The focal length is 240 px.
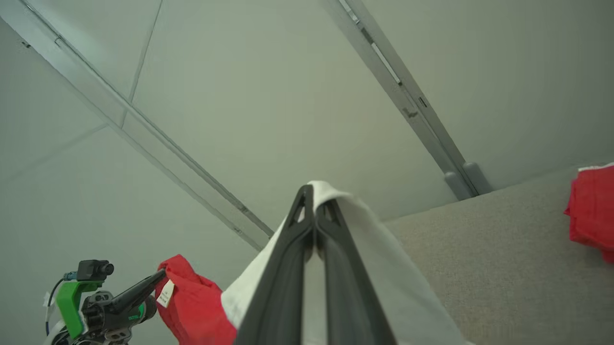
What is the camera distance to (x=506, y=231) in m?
0.339

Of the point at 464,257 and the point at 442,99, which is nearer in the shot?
the point at 464,257

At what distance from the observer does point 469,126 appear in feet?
2.058

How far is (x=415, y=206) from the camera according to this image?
0.831m

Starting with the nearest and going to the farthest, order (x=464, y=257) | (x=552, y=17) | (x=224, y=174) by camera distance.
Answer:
(x=464, y=257) → (x=552, y=17) → (x=224, y=174)

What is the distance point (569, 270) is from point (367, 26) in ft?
1.943

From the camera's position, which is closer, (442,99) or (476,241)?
(476,241)

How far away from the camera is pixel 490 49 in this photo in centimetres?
51.3

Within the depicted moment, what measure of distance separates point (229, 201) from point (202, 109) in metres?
0.470

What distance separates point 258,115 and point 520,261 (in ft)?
2.565

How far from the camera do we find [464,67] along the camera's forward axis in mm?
553

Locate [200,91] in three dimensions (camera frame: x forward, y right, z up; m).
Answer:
(0.869, -0.393, 0.296)

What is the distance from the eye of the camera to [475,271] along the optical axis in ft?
1.074

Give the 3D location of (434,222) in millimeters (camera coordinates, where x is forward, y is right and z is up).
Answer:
(444, 241, -97)

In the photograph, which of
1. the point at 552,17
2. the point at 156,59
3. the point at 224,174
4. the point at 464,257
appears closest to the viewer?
the point at 464,257

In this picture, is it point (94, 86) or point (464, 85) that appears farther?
point (94, 86)

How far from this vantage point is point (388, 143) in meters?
0.736

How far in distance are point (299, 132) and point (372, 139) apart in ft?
0.822

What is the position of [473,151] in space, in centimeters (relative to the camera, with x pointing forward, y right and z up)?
(66.2, 47.1, 5.6)

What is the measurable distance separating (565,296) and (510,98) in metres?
0.488

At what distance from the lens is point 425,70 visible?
0.591 metres

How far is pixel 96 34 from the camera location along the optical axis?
865 mm

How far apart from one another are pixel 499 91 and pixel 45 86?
1586 millimetres
